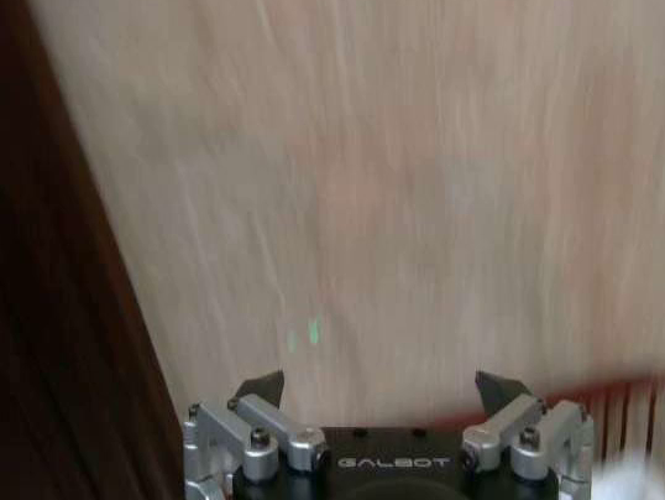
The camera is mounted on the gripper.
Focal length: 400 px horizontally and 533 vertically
point (385, 162) distance from lens: 29.3cm
point (486, 201) observed depth: 29.8cm
point (644, 56) camera distance: 26.9cm
